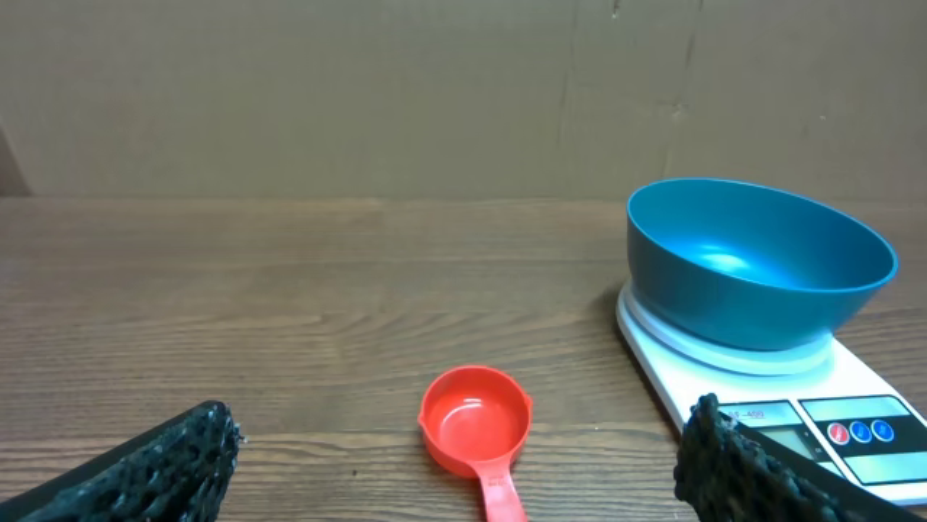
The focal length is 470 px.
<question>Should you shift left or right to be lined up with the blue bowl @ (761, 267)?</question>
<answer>Right.</answer>
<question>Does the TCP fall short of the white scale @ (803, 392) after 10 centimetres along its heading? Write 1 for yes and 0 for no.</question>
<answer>1</answer>
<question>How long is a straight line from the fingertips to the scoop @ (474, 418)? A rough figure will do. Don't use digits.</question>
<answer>Twenty-one centimetres.</answer>
